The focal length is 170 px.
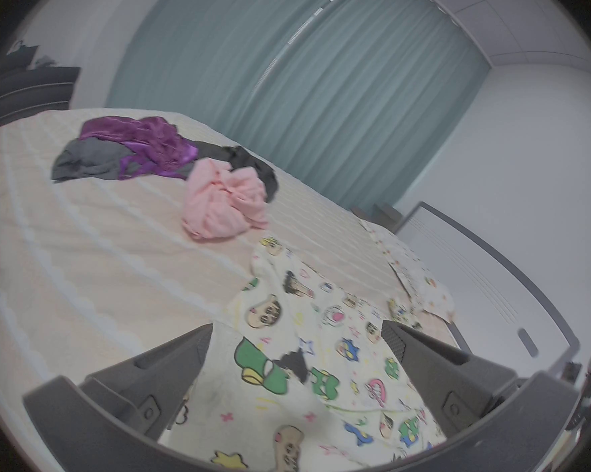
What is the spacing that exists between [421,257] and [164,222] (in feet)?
4.33

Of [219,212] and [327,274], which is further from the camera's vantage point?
[327,274]

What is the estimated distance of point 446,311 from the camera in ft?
2.00

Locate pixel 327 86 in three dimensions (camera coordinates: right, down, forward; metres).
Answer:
(0.243, -1.176, 1.081)

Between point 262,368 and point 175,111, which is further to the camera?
point 175,111

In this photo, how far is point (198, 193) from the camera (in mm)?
243

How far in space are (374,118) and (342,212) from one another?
2.933 feet

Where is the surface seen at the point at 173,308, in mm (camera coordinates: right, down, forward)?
(-131, 76, 153)

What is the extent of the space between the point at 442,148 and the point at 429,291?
1.54m

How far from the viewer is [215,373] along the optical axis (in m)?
0.12

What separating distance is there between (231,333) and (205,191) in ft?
0.69

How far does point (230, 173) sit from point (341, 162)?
1.32m

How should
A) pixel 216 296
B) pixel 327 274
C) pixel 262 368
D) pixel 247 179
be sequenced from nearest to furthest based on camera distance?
pixel 262 368 → pixel 216 296 → pixel 247 179 → pixel 327 274

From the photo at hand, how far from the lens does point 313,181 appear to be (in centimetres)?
148.2

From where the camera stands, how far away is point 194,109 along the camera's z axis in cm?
114.0

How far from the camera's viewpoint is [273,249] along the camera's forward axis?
0.32 metres

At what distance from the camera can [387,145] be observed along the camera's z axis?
4.312 feet

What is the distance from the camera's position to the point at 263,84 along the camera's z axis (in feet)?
3.53

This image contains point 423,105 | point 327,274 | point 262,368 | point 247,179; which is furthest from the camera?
point 423,105

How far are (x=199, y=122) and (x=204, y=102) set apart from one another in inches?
15.52

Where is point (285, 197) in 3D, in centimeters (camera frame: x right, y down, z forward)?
(-4.0, -15.4, 67.6)

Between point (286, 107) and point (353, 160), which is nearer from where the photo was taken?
point (286, 107)

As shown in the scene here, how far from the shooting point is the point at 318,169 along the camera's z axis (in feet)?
4.68
